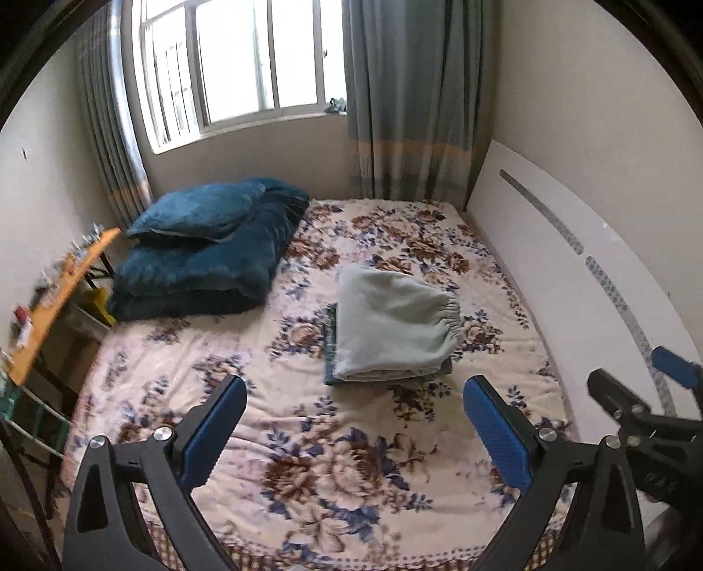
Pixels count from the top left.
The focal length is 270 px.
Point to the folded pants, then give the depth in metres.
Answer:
<391, 325>, 0.590 m
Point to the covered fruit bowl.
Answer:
I can't spot any covered fruit bowl.
